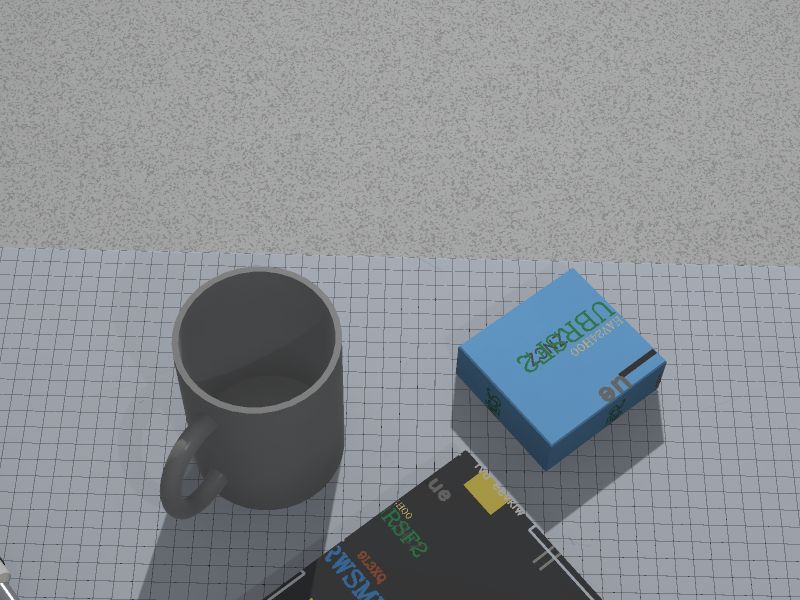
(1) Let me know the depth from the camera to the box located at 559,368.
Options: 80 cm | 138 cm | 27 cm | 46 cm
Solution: 80 cm
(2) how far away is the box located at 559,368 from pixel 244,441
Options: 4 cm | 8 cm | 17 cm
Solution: 17 cm
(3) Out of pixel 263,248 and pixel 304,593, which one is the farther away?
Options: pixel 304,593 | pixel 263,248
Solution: pixel 263,248
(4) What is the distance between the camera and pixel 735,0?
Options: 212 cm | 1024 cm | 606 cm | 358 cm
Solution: 212 cm
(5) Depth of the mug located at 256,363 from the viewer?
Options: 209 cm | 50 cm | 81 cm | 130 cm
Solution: 81 cm
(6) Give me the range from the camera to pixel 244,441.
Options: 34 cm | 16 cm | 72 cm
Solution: 72 cm
